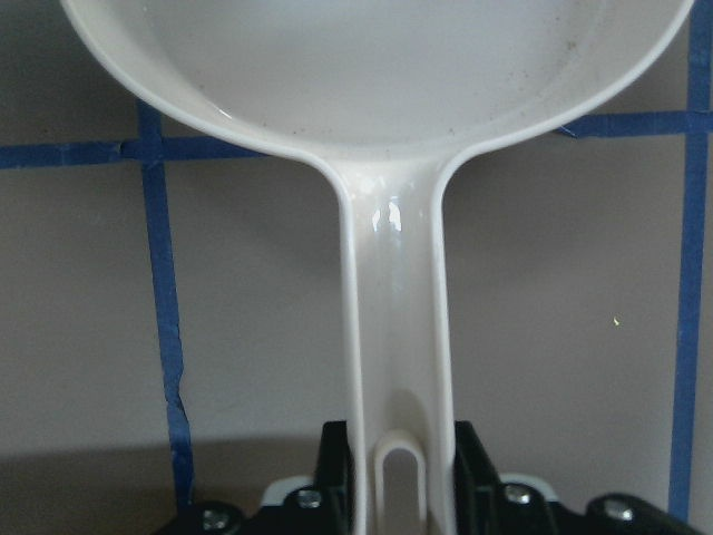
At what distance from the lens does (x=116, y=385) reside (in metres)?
0.242

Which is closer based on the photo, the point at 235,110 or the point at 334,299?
the point at 235,110

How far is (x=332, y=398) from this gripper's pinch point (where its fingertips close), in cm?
8.5

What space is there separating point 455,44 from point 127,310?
0.184 metres

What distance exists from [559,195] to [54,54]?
22.8 cm

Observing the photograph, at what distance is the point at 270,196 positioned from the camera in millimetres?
229

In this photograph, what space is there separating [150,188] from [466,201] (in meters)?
0.139

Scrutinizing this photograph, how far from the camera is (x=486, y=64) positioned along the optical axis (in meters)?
0.208

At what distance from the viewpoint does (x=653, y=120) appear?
0.224 metres

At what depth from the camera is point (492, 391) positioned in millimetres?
241

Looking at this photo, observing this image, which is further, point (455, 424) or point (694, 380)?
point (694, 380)

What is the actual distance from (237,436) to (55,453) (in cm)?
8.8

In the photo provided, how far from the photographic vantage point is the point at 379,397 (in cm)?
15.4

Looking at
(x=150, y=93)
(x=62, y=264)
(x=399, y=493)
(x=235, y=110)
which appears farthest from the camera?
(x=62, y=264)

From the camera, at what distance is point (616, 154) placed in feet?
0.742

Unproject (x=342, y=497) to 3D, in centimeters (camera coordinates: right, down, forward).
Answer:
(-0.4, 5.1, 11.5)

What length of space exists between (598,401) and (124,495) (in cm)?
23.0

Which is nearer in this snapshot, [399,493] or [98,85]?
[399,493]

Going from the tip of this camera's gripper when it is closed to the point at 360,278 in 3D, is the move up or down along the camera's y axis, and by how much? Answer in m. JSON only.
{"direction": "up", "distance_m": 0.054}

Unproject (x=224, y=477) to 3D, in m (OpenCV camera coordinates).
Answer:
(-0.064, 0.100, 0.248)

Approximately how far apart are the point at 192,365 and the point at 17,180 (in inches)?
4.44

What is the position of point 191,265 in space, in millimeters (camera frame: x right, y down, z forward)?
(-76, -1, 234)

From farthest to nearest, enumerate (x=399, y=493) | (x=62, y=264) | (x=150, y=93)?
(x=62, y=264) > (x=150, y=93) > (x=399, y=493)

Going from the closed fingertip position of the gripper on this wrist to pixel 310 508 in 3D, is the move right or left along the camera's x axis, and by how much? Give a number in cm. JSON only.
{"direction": "left", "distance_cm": 2.2}

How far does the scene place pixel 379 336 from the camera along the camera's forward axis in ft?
0.517

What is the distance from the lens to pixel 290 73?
0.699ft

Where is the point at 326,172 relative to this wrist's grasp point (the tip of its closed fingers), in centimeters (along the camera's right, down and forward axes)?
(-2.2, -8.8, 0.4)
